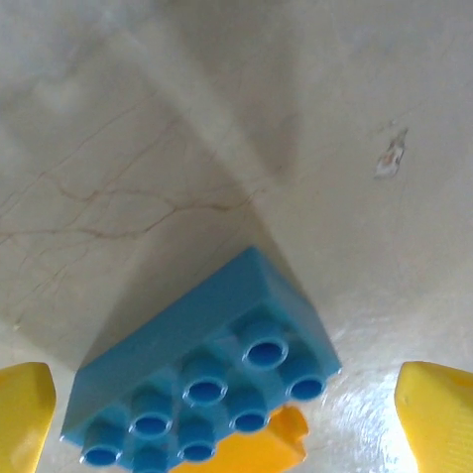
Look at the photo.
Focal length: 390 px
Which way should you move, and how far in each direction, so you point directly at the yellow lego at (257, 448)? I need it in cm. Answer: Right: 0.9 centimetres; down: 3.0 centimetres
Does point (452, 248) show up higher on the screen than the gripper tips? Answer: Yes
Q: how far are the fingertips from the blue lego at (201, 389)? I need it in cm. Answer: 0.9 centimetres
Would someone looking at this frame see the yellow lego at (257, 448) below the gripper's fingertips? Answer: Yes
